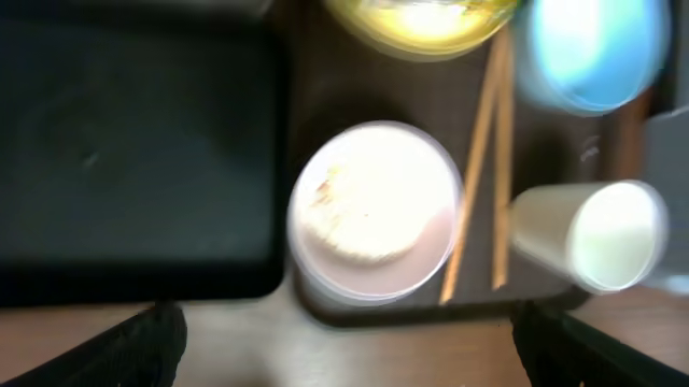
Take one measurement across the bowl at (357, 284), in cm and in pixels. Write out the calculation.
Real size ≈ 13.1 cm
Edge pixels: (287, 213), (459, 213)
Size in the image = 459 - 287 = 172 px
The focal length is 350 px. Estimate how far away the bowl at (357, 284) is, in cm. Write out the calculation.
Distance from the camera = focal length × real size / size in the image = 350 × 13.1 / 172 = 26.7 cm
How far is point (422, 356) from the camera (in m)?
0.309
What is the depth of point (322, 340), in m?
0.287
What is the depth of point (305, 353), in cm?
28.5
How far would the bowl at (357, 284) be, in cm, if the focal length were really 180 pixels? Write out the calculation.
Distance from the camera = focal length × real size / size in the image = 180 × 13.1 / 172 = 13.7 cm
